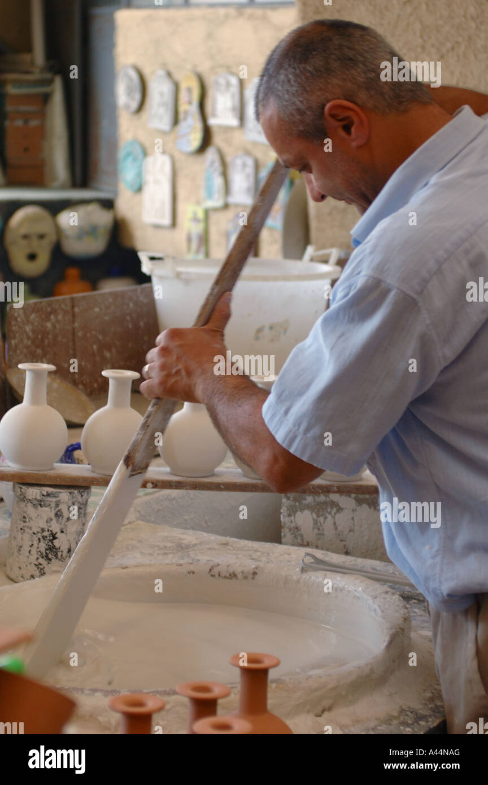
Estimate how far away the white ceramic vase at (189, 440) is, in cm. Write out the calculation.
Endpoints: (193, 403), (193, 477)
Real size ≈ 23.0 cm
Size in the image = 477 - 403 = 74 px
Focal length ≈ 880 px
Distance = focal length × real size / size in the image = 880 × 23.0 / 74 = 273.5 cm
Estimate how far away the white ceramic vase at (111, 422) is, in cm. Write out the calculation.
Endpoints: (130, 370), (96, 473)
Real size ≈ 34.1 cm
Size in the image = √((130 - 96)² + (473 - 370)²) = 108 px
Distance = focal length × real size / size in the image = 880 × 34.1 / 108 = 277.9 cm
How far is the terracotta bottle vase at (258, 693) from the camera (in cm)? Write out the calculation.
Endpoints: (252, 652), (266, 734)
Real size ≈ 13.1 cm
Size in the image = √((266 - 252)² + (734 - 652)²) = 83 px
Distance = focal length × real size / size in the image = 880 × 13.1 / 83 = 138.9 cm
